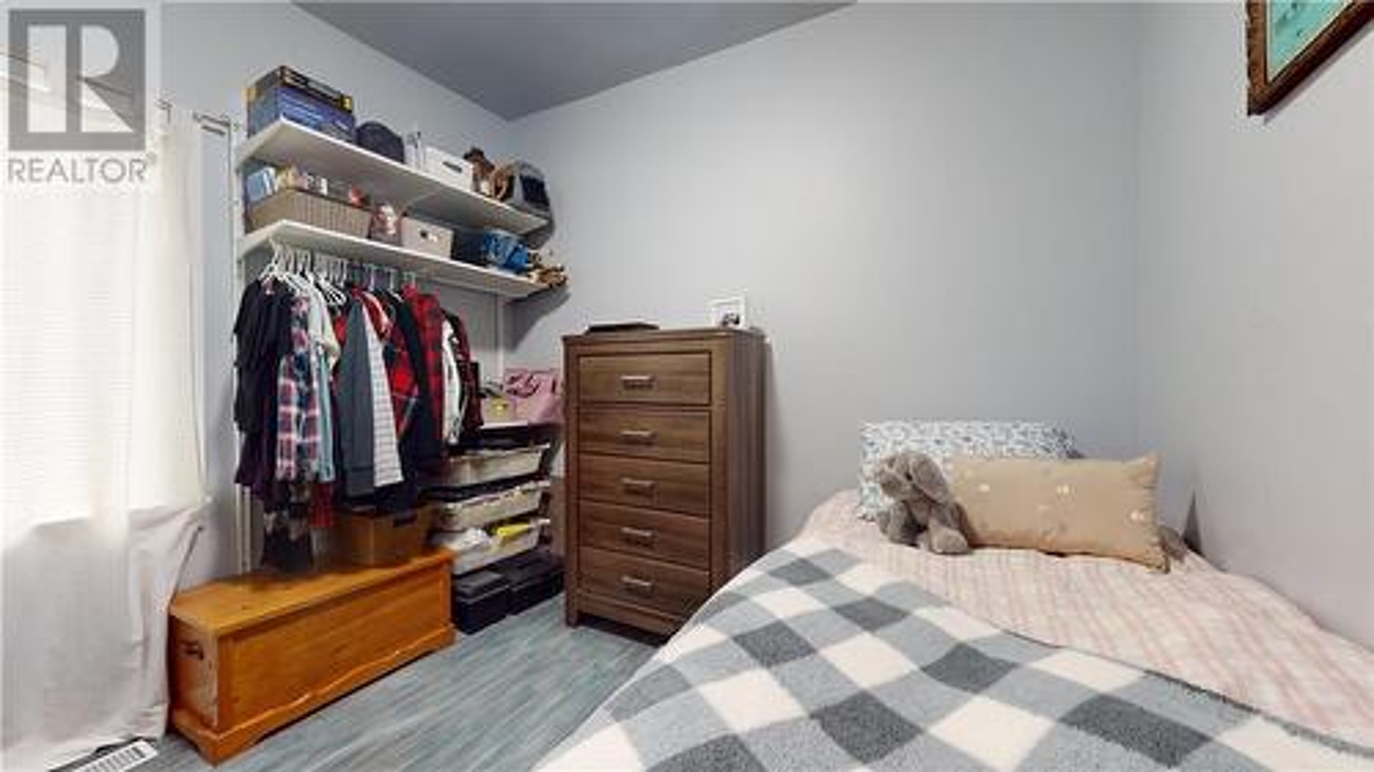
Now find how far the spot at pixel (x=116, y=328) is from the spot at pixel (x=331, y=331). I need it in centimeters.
54.0

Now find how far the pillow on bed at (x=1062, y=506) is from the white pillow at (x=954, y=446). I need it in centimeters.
39.7

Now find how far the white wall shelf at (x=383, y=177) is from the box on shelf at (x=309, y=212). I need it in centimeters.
41.6

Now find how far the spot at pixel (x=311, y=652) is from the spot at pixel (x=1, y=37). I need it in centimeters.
189.1

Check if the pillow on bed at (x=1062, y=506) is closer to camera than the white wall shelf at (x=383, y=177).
Yes

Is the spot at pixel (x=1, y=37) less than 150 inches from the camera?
Yes

